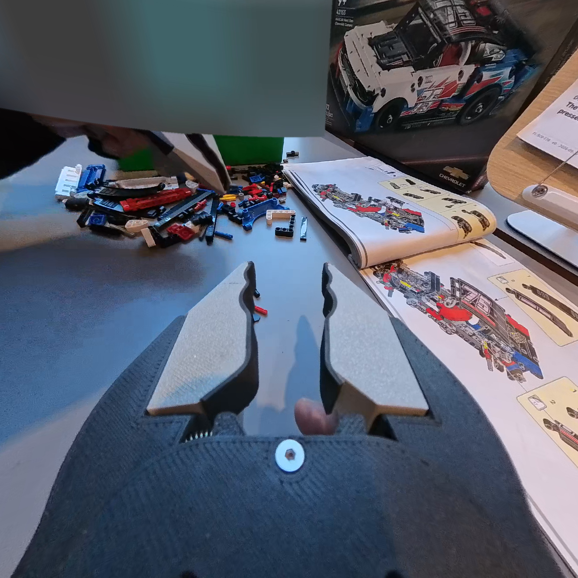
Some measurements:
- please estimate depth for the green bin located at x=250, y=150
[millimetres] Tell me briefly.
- 412 mm or so.
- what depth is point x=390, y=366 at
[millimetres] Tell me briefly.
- Maybe 74 mm.
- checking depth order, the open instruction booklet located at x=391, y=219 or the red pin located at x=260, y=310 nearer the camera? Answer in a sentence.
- The red pin is the nearer one.
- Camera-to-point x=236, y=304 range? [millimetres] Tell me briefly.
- Around 99 mm.
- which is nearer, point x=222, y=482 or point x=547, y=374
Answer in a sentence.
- Point x=222, y=482 is closer to the camera.
